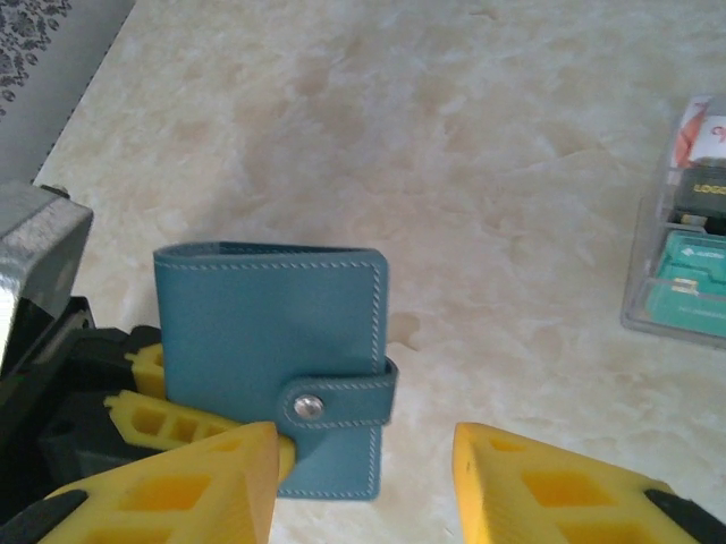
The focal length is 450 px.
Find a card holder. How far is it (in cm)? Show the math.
Location: (273, 329)
Opposite edges: (165, 370), (396, 370)
Apparent span = 396 - 165 = 231 px
Real span ≈ 7.8 cm
Distance from the camera = focal length × real span / apparent span = 450 × 7.8 / 231 = 15.2 cm
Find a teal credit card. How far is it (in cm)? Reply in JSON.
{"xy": [689, 300], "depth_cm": 25.6}
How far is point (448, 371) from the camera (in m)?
0.312
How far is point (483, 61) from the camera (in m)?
0.396
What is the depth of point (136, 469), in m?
0.070
